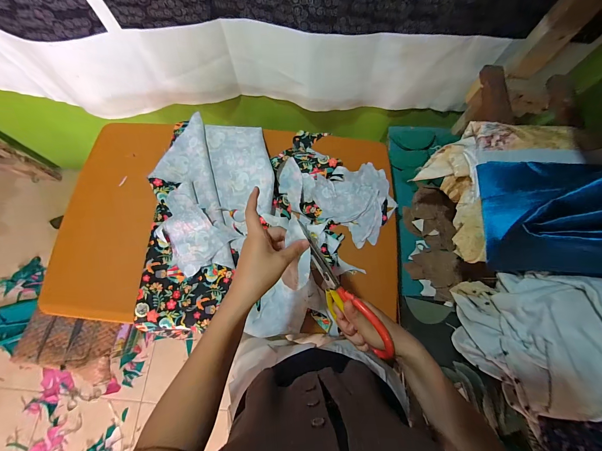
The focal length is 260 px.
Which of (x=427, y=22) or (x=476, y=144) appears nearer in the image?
(x=476, y=144)

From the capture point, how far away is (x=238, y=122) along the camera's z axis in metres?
0.898

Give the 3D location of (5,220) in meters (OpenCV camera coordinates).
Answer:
(-1.449, -0.025, 1.285)

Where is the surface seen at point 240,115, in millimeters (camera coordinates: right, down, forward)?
(-204, -370, 881)

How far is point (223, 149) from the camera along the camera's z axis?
65.4 centimetres

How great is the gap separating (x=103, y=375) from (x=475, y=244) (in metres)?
1.197

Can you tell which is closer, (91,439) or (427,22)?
(427,22)

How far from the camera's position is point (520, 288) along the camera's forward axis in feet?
1.256

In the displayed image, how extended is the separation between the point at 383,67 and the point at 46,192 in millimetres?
1696

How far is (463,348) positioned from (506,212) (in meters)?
0.241

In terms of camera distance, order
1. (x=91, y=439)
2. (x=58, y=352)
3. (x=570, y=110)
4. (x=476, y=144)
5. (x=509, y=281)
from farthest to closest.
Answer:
1. (x=91, y=439)
2. (x=58, y=352)
3. (x=570, y=110)
4. (x=476, y=144)
5. (x=509, y=281)

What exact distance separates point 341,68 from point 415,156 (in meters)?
0.317

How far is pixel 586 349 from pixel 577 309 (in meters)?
0.047

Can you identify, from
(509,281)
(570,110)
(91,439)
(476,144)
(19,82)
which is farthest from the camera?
(91,439)

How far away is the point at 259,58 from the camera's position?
706mm

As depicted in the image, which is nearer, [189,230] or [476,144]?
[476,144]

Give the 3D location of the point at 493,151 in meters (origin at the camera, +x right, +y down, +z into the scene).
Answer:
(0.324, -0.125, 0.439)

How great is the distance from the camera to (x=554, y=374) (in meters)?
0.320

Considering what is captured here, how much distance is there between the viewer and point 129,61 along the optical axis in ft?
2.127

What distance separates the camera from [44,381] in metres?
1.090

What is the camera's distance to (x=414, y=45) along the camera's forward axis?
0.627 metres

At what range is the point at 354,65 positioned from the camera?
672 mm

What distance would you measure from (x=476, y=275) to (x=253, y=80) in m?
0.784
